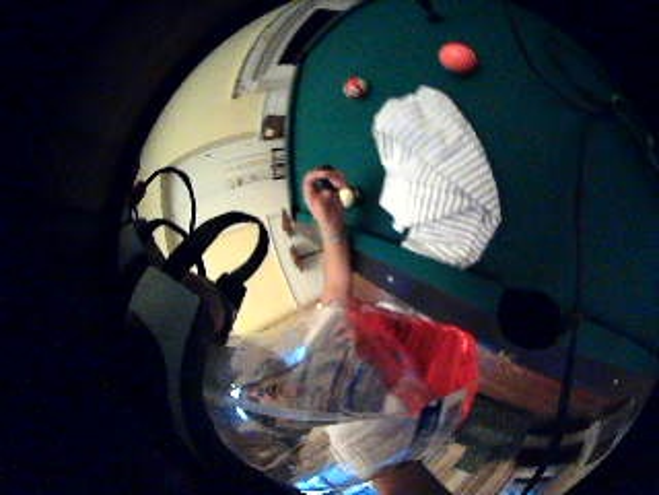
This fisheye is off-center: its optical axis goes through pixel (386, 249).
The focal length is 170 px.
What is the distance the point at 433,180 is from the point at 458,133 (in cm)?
8.4

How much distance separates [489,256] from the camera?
0.786ft

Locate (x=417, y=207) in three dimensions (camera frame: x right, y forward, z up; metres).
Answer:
(0.052, 0.280, 0.072)

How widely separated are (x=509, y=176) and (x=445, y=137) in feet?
0.353

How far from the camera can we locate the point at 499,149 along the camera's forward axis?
0.179 metres

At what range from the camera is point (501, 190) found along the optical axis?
0.199 meters

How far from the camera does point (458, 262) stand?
0.270 metres

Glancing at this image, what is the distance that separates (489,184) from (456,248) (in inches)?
4.56

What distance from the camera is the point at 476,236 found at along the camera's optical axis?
0.234 m

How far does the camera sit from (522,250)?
0.197 meters

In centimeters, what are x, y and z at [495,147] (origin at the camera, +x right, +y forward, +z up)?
(15.8, 18.2, 14.9)

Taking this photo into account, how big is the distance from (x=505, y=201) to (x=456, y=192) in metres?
0.077

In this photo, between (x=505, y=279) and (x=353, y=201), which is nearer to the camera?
(x=505, y=279)

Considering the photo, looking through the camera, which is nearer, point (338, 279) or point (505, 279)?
point (505, 279)

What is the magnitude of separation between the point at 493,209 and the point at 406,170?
154 millimetres

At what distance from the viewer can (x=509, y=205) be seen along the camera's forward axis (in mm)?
196

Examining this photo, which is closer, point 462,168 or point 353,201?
point 462,168

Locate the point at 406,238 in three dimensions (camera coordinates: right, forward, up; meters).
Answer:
(0.041, 0.340, 0.023)

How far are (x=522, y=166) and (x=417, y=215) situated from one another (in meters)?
0.190

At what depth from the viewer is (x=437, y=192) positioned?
0.803ft

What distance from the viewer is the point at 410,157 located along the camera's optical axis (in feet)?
0.827
